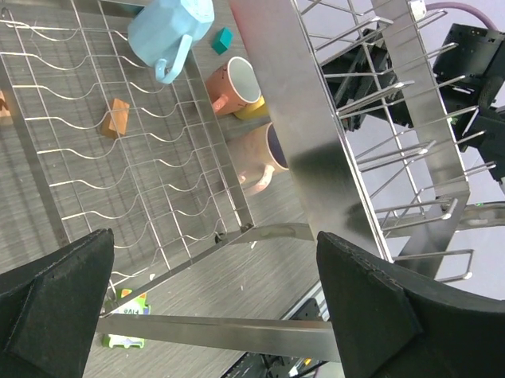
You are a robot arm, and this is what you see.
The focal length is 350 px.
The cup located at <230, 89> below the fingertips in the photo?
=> no
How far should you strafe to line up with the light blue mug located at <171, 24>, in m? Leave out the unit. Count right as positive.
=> -0.059
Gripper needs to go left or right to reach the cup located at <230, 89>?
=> right
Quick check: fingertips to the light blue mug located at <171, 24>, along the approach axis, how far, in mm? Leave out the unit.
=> 368
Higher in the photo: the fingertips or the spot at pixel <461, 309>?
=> the fingertips
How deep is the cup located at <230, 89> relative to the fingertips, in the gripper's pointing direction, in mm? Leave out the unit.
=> 399
